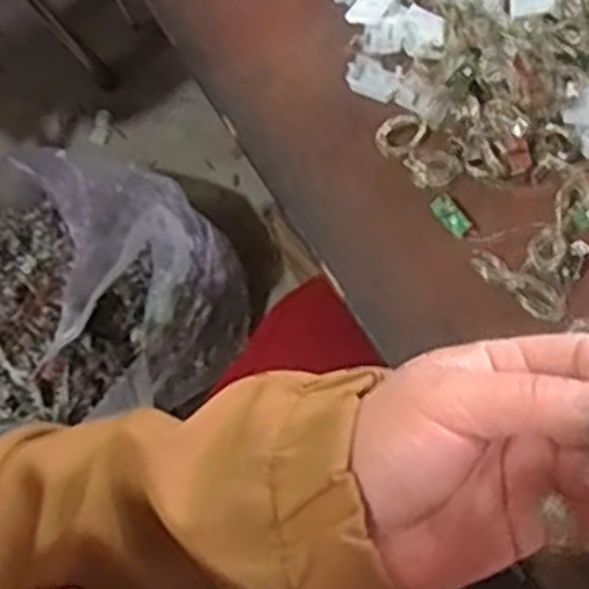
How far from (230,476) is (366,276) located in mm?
147

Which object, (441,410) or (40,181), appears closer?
(441,410)

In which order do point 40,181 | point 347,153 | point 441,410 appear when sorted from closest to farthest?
point 441,410 → point 347,153 → point 40,181

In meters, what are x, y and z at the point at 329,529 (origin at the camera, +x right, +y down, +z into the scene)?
(0.013, 0.073, 0.281)

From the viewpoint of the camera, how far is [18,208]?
1.143 metres

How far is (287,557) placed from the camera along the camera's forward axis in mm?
292

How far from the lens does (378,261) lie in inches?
16.62

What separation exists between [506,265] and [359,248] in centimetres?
7.3

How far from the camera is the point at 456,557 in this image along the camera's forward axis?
29.7 centimetres

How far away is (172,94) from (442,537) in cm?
114.6

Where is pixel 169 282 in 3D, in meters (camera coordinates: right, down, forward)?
(-0.134, -0.018, 0.988)

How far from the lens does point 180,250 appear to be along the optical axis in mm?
993

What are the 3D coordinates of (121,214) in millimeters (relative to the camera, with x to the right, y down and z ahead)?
(-198, -99, 1050)

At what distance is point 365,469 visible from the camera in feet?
0.934

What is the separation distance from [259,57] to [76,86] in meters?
0.992

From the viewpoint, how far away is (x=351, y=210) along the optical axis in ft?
1.395

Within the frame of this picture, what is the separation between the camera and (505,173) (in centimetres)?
41.3

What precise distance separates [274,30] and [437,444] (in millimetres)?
280

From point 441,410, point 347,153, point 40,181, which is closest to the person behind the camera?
point 441,410

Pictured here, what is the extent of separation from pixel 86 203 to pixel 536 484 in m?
0.851

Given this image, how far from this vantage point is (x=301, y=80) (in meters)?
0.457

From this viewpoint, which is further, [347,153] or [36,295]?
[36,295]
